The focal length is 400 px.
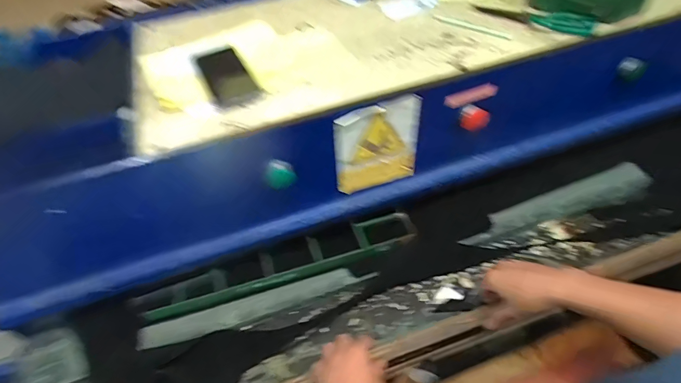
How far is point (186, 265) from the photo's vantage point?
26.87 inches

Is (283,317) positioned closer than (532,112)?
Yes

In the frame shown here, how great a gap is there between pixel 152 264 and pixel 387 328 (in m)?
0.41

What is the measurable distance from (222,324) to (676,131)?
3.312 feet

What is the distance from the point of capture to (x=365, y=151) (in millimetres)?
647

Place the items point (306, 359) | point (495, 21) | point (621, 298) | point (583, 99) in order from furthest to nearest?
point (583, 99)
point (495, 21)
point (306, 359)
point (621, 298)

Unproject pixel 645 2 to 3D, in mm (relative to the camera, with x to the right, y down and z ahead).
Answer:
(531, -328, 697)

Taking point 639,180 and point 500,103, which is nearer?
point 500,103

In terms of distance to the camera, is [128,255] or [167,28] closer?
[128,255]

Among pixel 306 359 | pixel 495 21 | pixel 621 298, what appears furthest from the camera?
pixel 495 21

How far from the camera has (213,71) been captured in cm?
89.8

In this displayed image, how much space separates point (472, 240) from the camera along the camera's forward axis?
0.75 m

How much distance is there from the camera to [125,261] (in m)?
0.66

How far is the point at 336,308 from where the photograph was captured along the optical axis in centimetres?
69.9

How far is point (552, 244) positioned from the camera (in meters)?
0.76

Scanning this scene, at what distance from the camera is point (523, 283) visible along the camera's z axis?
1.865 ft

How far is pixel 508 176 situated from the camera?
78.6 cm

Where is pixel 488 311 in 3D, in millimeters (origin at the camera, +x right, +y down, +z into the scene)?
(241, 196, 652)

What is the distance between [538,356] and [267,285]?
1.28 m

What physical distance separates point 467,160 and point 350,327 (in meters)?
0.37

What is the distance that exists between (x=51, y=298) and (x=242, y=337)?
30.0 cm

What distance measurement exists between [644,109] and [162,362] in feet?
3.54

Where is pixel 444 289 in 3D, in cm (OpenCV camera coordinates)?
(18.3, 17.1, 70.5)
